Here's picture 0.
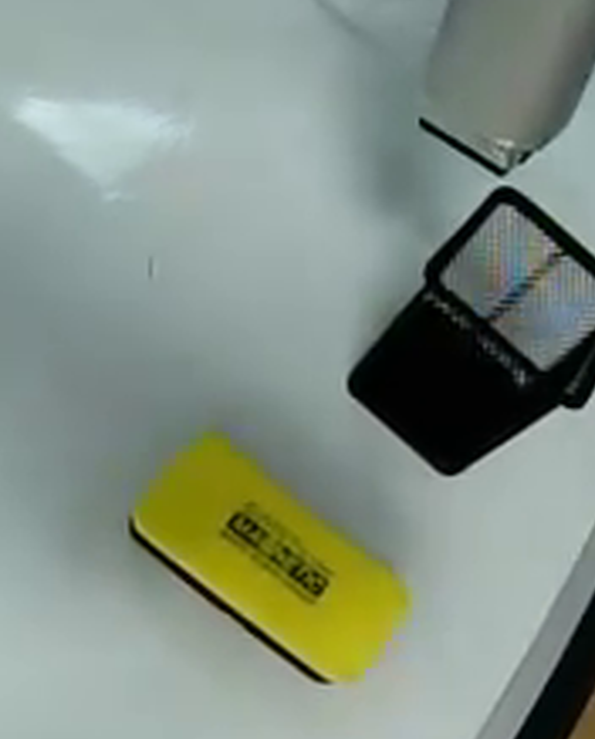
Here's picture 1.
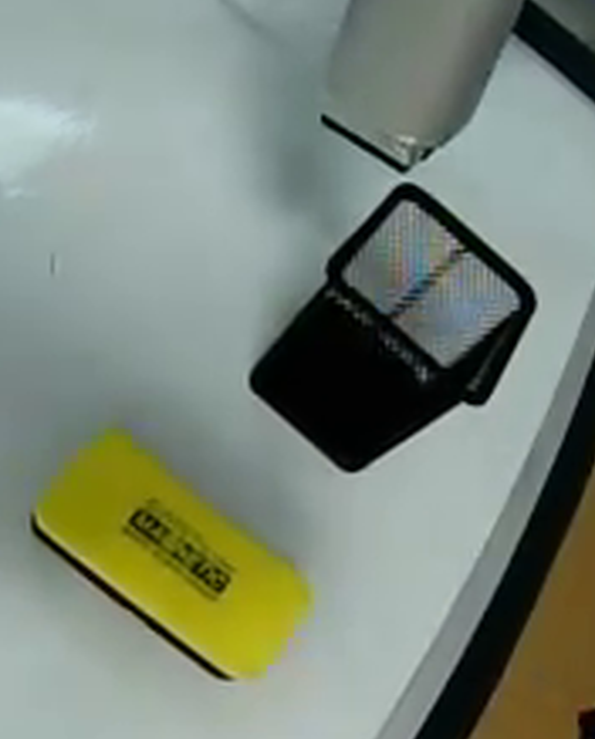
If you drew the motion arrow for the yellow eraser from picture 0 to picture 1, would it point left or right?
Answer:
left
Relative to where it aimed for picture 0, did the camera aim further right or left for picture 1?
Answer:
right
